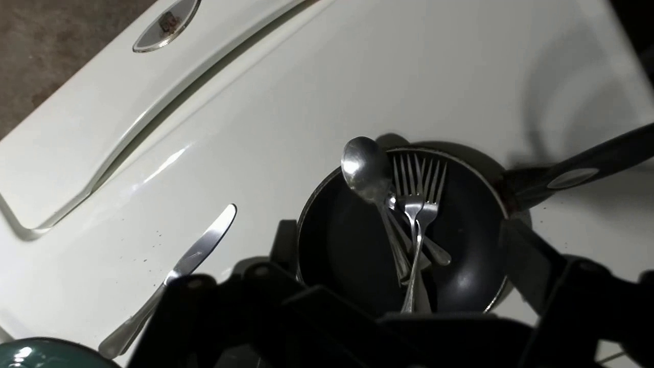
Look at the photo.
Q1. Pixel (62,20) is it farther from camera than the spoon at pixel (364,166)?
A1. yes

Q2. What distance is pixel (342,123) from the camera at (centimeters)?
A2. 35.7 cm from the camera.

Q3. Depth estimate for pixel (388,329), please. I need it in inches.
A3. It's roughly 3.2 in from the lens.

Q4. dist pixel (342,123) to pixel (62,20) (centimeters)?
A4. It comes to 132.5 cm.

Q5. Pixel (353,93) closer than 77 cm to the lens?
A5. yes

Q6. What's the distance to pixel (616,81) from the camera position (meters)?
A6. Roughly 0.342 m from the viewpoint.

